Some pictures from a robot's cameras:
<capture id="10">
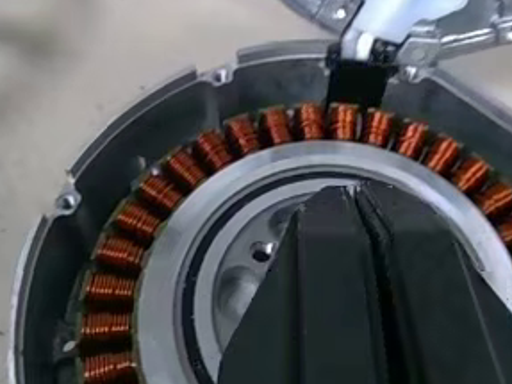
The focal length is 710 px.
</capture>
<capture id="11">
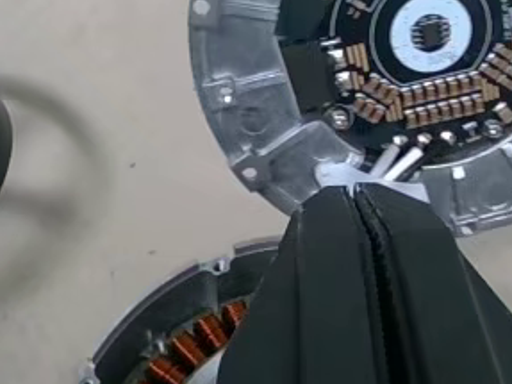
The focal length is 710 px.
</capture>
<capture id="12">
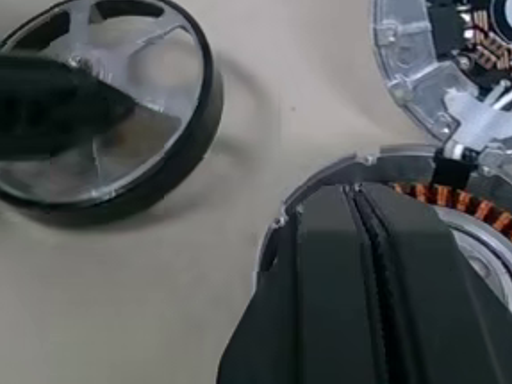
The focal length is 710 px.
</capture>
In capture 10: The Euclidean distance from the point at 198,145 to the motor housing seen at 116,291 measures 2.8 centimeters.
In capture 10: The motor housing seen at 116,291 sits 10.7 centimeters from the camera.
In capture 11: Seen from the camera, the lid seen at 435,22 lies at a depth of 12.9 centimeters.
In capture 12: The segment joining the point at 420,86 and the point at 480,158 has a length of 2.6 centimeters.
